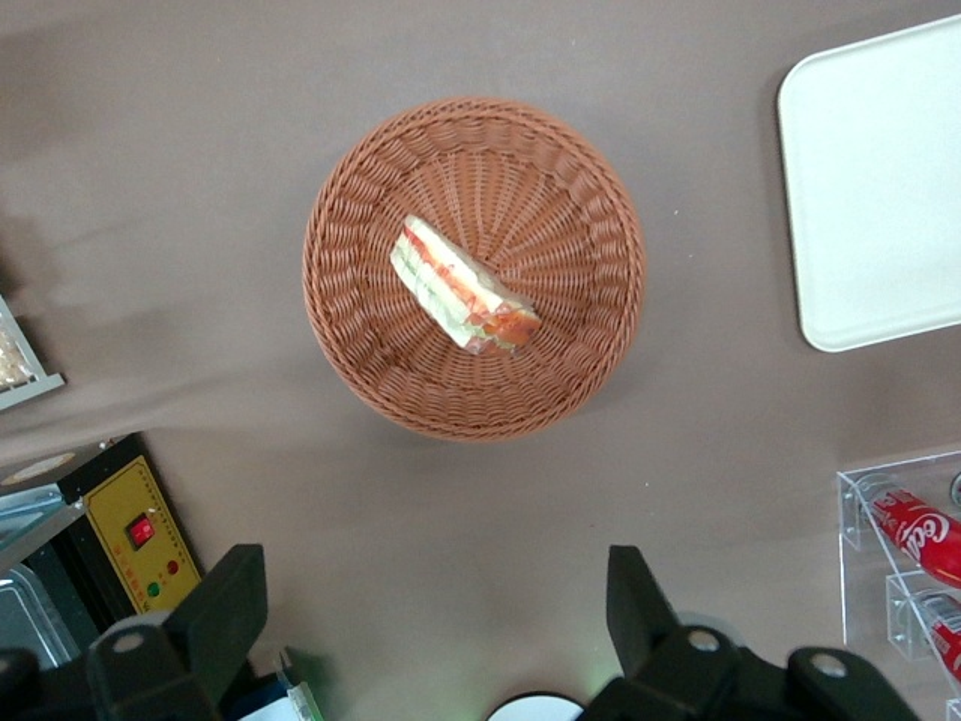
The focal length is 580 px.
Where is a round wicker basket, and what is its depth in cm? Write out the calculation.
Location: (586, 346)
Endpoints: (473, 99), (473, 440)
Size in the image = 440 - 99 = 341 px
True size ≈ 28.8 cm
Depth = focal length × true size / size in the image = 580 × 28.8 / 341 = 49.0 cm
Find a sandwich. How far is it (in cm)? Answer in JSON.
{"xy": [461, 290], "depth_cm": 44.7}
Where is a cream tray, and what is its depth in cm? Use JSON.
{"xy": [888, 197], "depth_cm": 52.4}
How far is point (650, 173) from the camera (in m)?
0.524
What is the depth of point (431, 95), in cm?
51.0
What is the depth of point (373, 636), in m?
0.667
